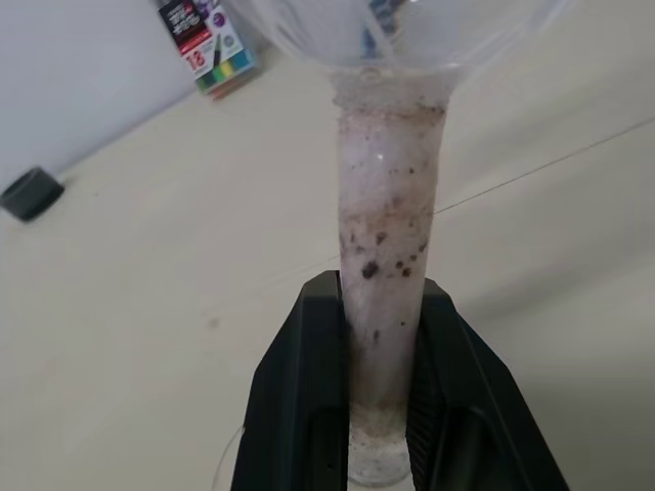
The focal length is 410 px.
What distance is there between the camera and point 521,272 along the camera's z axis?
0.131 m

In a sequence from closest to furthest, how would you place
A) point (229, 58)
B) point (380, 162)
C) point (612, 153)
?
point (380, 162) < point (612, 153) < point (229, 58)

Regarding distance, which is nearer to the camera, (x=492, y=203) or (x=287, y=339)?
(x=287, y=339)

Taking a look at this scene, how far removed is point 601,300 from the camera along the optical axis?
11.3 cm

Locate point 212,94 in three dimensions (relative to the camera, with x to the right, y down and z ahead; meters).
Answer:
(-0.115, -0.159, 0.419)

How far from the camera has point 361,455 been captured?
0.085m

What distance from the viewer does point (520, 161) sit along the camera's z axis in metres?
0.165

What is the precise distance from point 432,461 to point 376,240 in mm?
37

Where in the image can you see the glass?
(386, 234)

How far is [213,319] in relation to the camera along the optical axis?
190mm

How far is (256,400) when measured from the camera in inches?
2.39

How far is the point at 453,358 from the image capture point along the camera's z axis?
66mm

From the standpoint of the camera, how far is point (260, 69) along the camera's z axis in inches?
16.60

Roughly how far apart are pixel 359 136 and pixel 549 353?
89 millimetres

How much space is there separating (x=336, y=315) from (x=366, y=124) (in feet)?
0.110

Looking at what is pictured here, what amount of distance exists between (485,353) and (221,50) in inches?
15.80

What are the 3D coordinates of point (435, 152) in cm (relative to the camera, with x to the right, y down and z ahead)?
(1.7, -1.4, 6.0)
